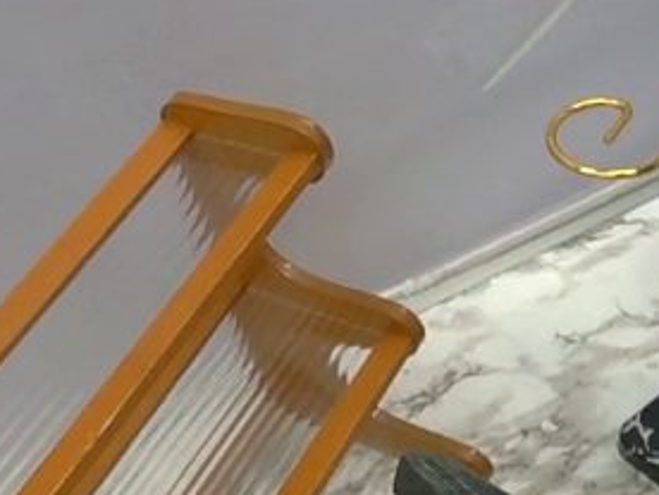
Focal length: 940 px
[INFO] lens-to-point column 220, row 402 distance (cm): 75.5
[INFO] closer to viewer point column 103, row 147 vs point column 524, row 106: point column 103, row 147
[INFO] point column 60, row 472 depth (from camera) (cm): 40.8
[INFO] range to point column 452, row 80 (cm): 72.3
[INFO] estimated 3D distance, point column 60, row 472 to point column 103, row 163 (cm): 27.0
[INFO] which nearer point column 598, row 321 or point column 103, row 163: point column 103, row 163
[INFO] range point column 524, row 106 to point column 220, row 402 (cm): 33.1
